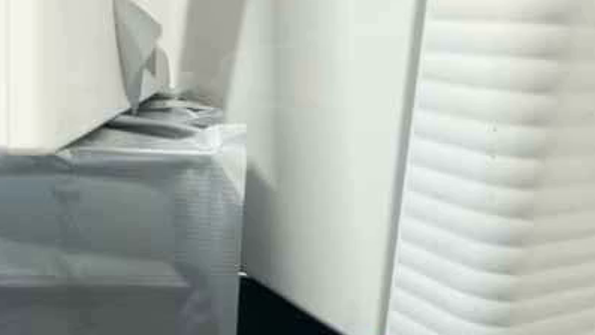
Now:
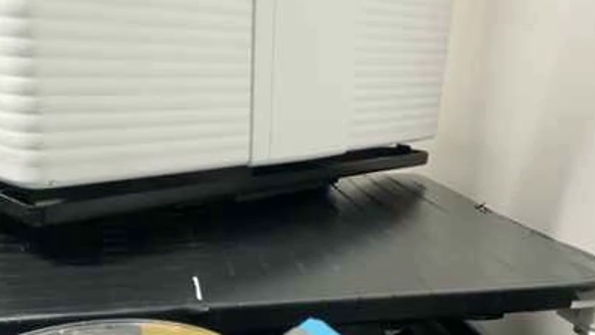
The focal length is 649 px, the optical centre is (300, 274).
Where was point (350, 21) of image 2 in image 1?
out of view
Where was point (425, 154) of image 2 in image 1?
out of view
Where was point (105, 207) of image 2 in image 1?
out of view
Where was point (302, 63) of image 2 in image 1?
out of view
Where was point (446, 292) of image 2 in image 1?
out of view
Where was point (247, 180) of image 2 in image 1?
out of view
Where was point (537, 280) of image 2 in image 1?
out of view
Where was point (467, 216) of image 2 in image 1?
out of view
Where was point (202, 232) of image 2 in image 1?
out of view
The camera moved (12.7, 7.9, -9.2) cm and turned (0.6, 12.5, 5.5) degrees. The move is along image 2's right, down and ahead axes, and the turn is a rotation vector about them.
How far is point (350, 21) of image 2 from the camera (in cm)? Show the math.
Same point in image 1: out of view, so can't triangulate
Estimated depth ≈ 38.4 cm
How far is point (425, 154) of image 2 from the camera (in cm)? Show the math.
Same point in image 1: out of view, so can't triangulate
Estimated depth ≈ 49.2 cm
